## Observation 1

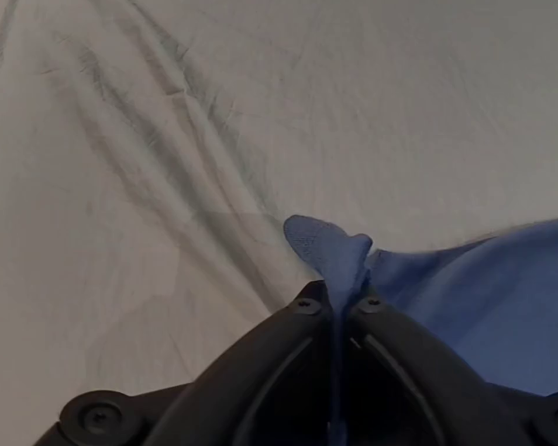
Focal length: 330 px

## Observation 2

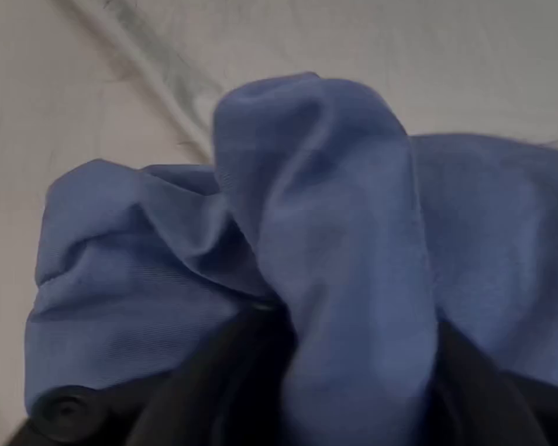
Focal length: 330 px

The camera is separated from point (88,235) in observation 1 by 18.2 cm.
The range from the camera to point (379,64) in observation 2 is 16.1 cm.
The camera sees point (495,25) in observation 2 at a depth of 16.8 cm.
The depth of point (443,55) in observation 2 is 16.2 cm.
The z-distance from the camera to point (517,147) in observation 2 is 15.2 cm.
